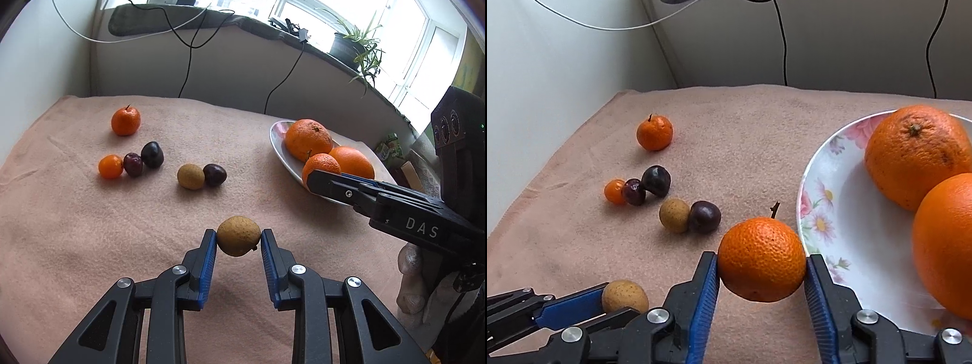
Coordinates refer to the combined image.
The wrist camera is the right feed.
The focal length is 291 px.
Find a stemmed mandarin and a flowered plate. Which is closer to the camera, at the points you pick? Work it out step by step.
Stemmed mandarin: pixel (762, 261), depth ~ 10.4 cm
Flowered plate: pixel (816, 192), depth ~ 18.2 cm
Depths: 10.4 < 18.2
Closer to the camera: stemmed mandarin
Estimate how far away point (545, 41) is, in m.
0.301
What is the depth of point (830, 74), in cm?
42.9
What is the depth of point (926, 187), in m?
0.143
